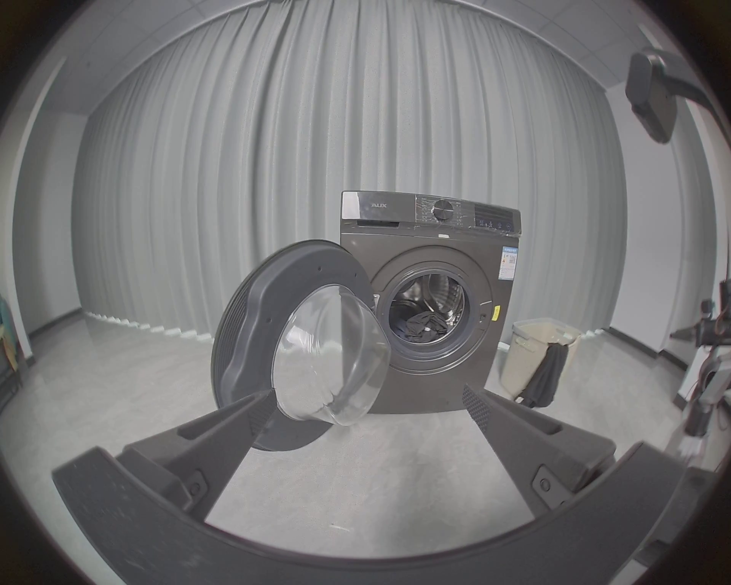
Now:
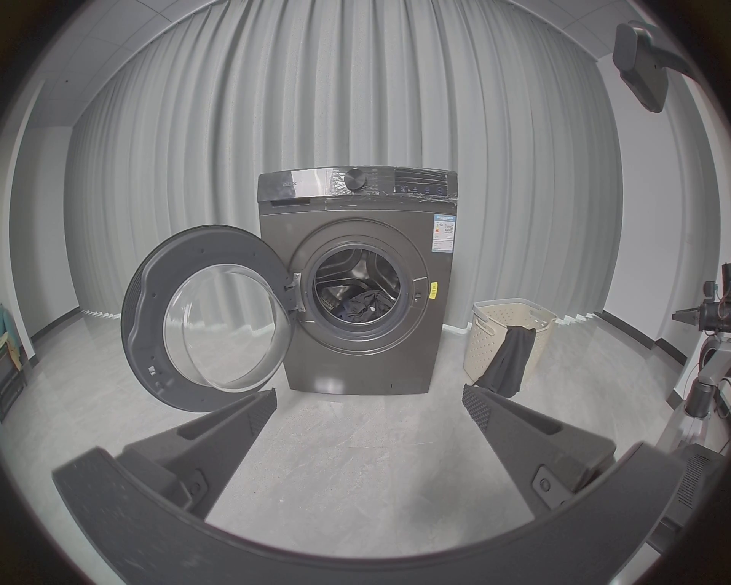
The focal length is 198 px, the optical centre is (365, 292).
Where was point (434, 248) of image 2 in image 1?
[500, 276]
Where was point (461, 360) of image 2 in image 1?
[495, 376]
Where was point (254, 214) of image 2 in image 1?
[295, 228]
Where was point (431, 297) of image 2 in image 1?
[493, 319]
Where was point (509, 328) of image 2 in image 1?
[550, 345]
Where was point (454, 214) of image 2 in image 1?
[516, 247]
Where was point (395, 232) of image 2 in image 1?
[471, 261]
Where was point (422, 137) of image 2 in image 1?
[462, 166]
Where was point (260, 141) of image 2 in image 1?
[308, 155]
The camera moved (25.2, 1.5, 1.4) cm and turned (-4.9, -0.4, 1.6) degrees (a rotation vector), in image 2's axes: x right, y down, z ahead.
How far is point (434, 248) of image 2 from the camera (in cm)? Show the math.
Same point in image 1: (500, 276)
Lens distortion: too large to triangulate
Estimated depth ≈ 56.1 cm
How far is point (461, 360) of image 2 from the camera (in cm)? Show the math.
Same point in image 1: (495, 376)
Lens distortion: too large to triangulate
Estimated depth ≈ 98.7 cm
